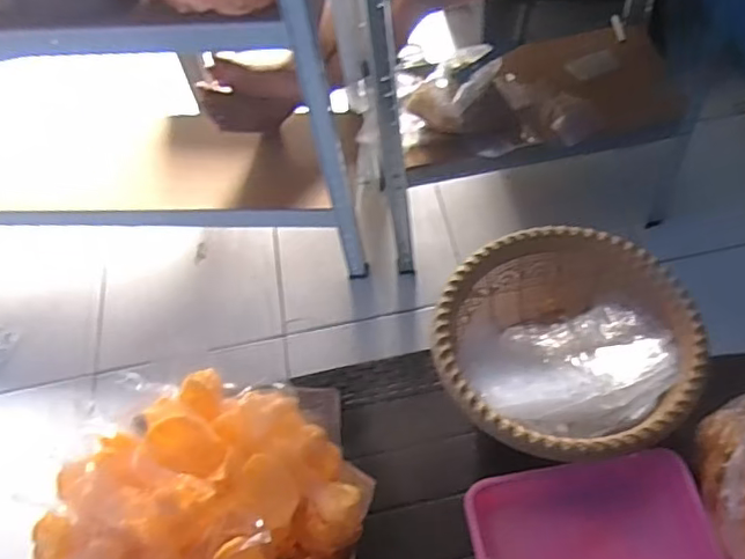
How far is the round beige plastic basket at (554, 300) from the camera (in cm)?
72.2
